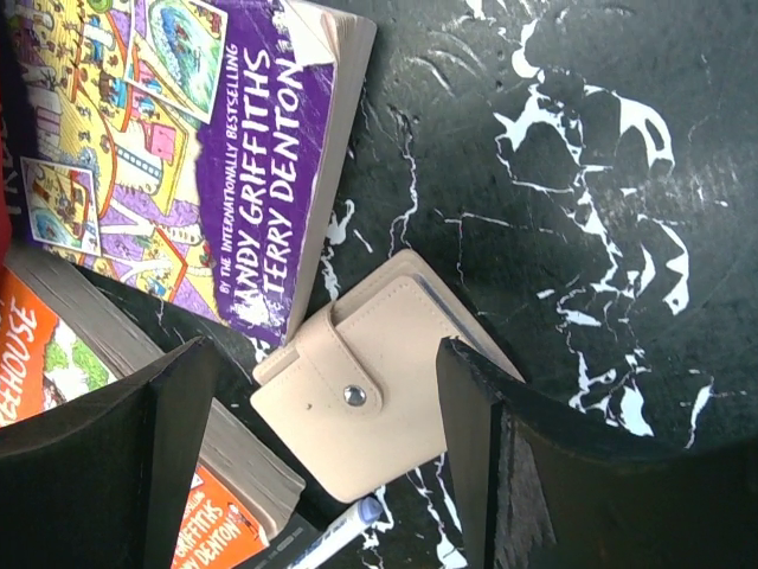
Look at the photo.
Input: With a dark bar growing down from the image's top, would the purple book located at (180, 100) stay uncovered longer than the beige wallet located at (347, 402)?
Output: No.
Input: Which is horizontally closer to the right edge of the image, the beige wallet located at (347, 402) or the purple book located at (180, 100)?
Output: The beige wallet.
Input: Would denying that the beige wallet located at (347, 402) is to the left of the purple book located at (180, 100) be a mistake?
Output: No.
